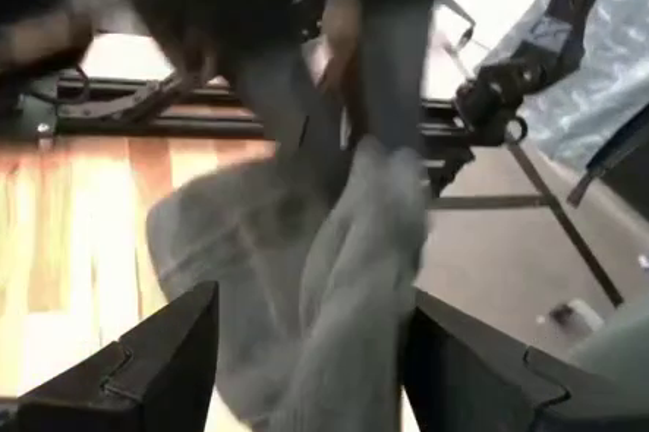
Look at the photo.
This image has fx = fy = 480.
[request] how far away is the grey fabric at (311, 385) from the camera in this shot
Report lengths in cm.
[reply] 8.7 centimetres
